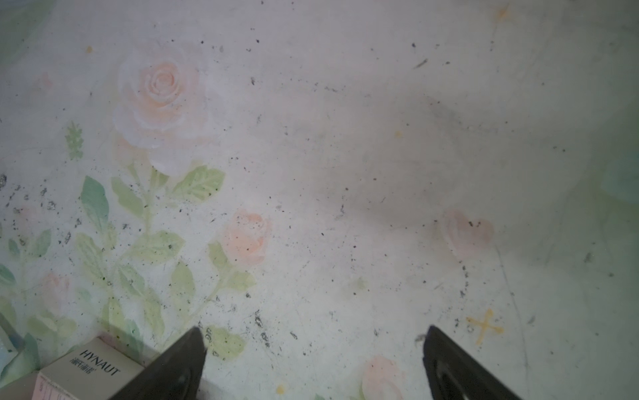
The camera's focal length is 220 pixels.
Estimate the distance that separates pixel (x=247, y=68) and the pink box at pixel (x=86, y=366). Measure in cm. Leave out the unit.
28.5

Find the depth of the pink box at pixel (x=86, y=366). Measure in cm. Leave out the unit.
20.0

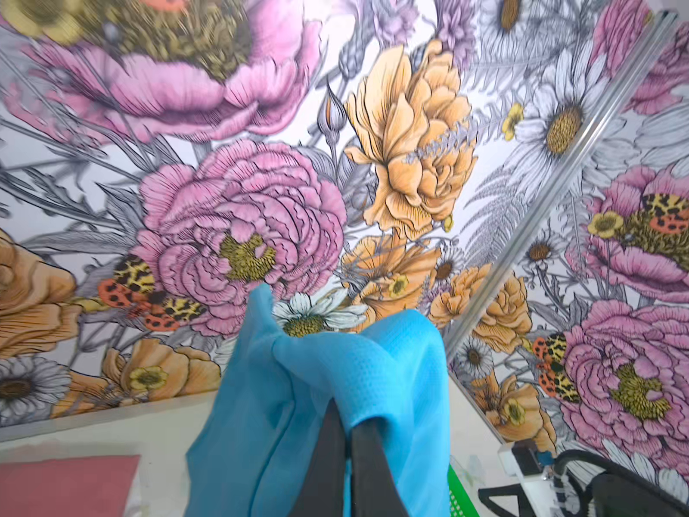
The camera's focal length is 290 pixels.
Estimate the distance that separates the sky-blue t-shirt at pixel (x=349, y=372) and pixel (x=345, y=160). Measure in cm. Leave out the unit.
43.2

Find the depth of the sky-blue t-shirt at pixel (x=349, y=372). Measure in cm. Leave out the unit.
8.9

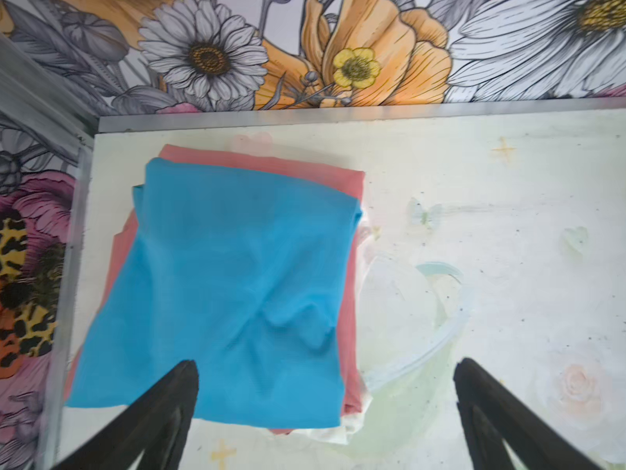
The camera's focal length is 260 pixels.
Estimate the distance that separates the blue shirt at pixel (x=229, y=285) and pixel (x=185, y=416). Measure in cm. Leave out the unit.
11.5

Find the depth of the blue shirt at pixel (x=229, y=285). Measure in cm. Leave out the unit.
20.4

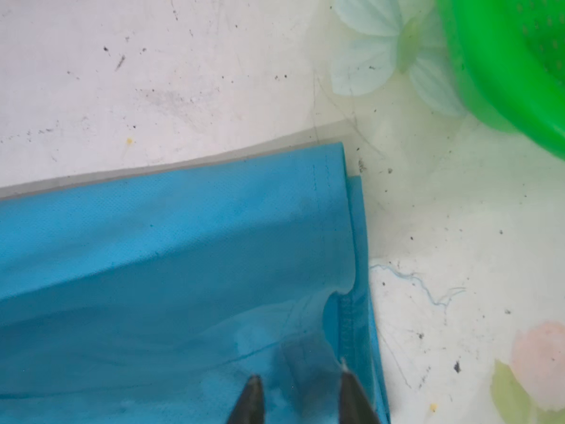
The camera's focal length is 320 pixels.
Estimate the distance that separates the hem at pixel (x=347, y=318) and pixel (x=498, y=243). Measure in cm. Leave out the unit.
9.7

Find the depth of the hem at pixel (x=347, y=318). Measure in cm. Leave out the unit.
18.5

